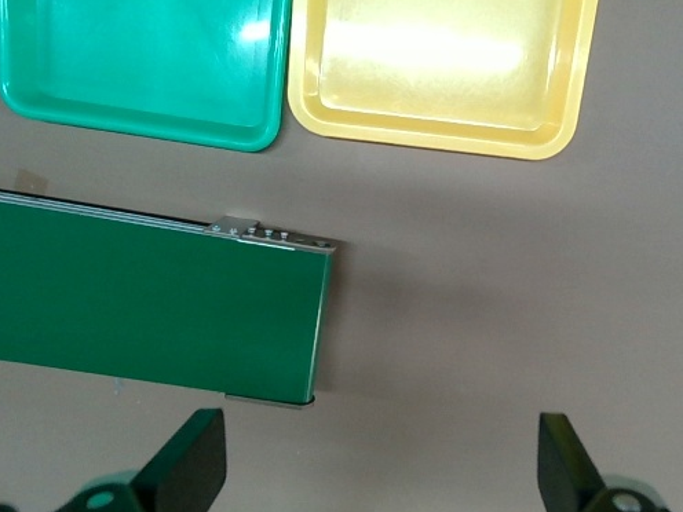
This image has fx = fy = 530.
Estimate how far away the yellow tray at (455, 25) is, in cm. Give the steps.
Physical span ≈ 26.6 cm
Opposite edges: (293, 10), (593, 31)
Apparent span = √((593 − 293)² + (31 − 10)²) = 301 px
Distance = focal length × physical span ÷ apparent span = 530 × 26.6 ÷ 301 = 46.8 cm
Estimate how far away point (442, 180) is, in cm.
52.6
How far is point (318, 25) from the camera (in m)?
0.486
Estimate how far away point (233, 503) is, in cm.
60.6
